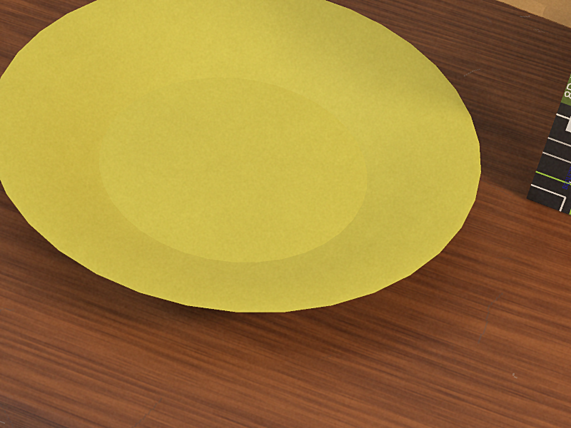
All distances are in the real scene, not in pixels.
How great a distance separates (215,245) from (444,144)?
92 millimetres

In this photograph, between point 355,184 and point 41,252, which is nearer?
point 41,252

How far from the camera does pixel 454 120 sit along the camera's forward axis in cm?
45.2

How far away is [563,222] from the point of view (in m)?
0.45

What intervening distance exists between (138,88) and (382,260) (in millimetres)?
124

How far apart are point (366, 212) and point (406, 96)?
0.06 m

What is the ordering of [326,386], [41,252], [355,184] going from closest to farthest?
[326,386] < [41,252] < [355,184]

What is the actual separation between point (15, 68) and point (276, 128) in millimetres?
97

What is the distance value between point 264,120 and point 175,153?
39 millimetres

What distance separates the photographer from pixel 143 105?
463mm

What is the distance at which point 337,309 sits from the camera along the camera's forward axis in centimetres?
40.9

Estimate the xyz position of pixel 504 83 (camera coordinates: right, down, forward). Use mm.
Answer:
(89, -53, 505)

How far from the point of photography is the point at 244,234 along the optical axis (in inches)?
16.64

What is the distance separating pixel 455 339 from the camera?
1.332 feet

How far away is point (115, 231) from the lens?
410 mm

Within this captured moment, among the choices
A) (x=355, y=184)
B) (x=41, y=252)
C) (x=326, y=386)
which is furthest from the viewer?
(x=355, y=184)

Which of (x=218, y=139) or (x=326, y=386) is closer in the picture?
(x=326, y=386)

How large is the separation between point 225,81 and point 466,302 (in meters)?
0.13

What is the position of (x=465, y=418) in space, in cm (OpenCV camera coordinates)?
(5.5, 6.3, 38.4)

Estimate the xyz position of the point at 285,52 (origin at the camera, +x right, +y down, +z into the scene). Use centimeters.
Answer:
(0.0, -6.3, 48.6)

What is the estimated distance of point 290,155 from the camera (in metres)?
0.45

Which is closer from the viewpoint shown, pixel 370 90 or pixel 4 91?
pixel 4 91

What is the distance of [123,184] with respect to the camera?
433mm
